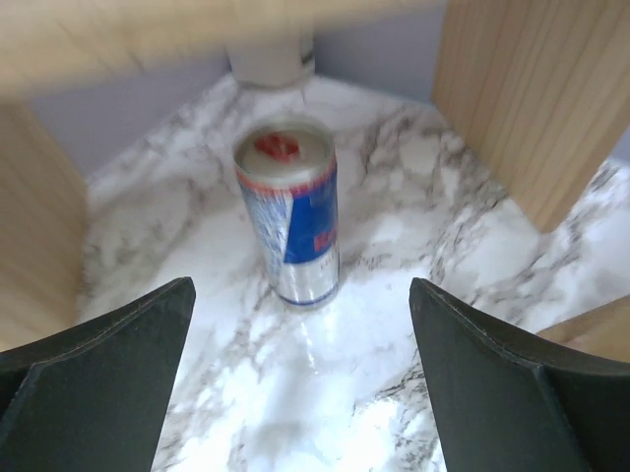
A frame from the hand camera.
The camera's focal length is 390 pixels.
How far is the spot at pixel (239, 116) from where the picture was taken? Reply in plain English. The spot at pixel (239, 116) sits 43.6 centimetres from the camera.
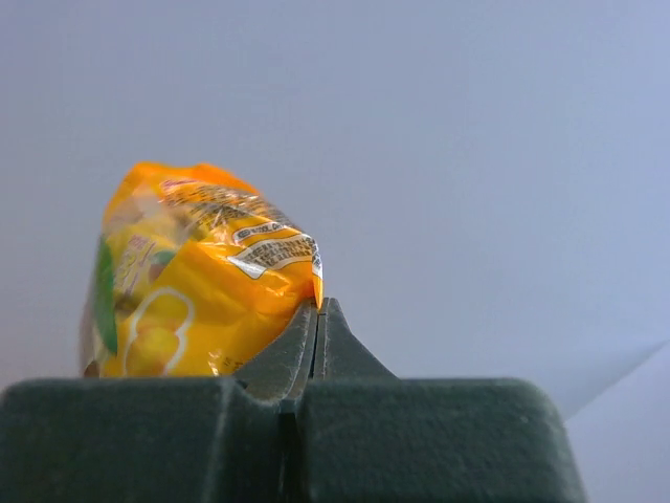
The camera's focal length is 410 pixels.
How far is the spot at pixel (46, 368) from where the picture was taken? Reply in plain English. The spot at pixel (46, 368) sits 52.7 centimetres from the camera.
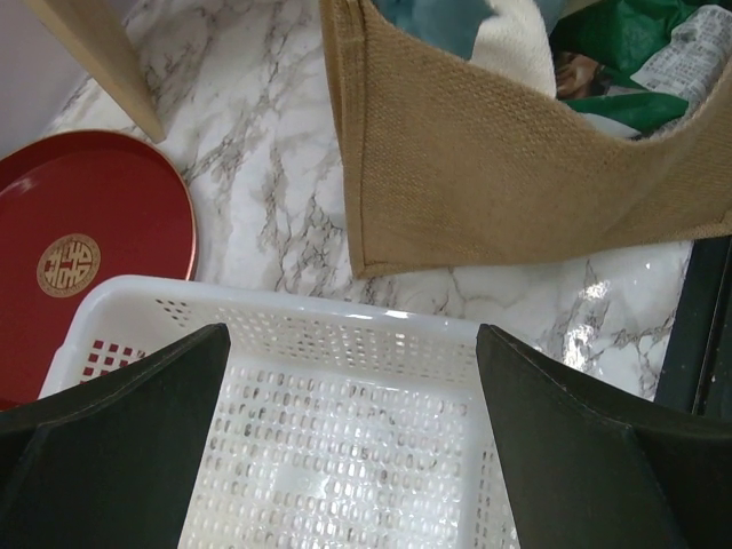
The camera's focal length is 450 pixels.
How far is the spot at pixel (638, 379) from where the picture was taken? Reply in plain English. The spot at pixel (638, 379) sits 37.6 centimetres from the camera.
